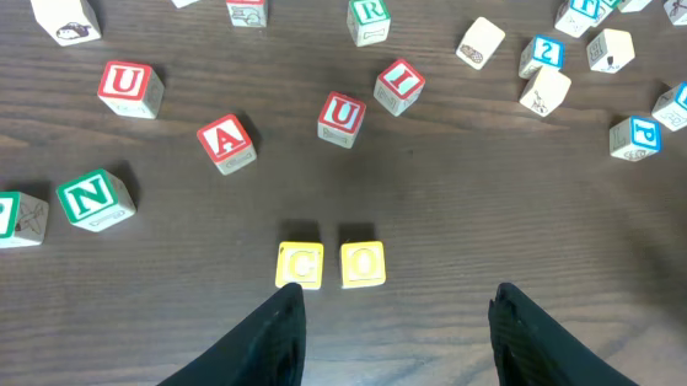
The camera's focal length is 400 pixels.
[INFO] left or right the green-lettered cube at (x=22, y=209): left
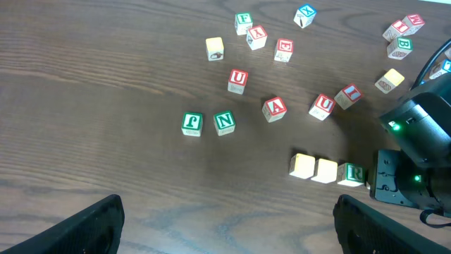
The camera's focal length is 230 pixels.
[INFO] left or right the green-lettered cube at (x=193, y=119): left
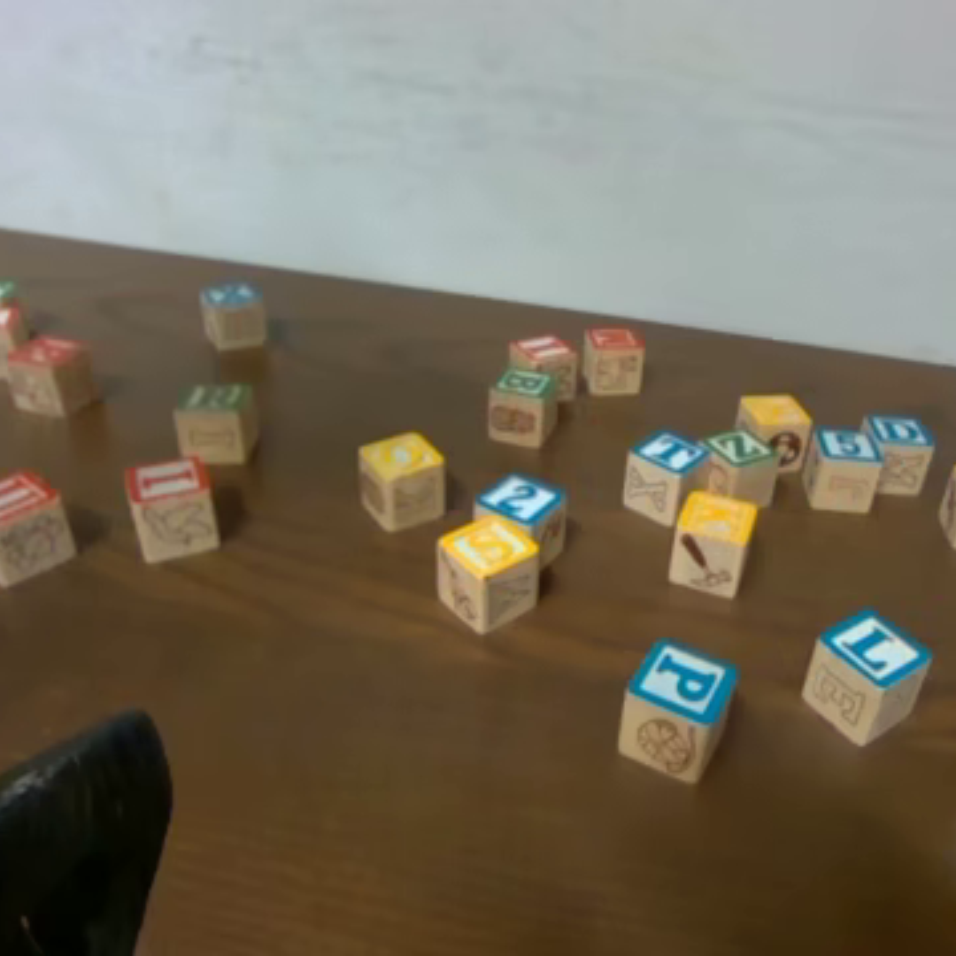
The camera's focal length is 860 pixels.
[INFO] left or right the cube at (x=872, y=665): right
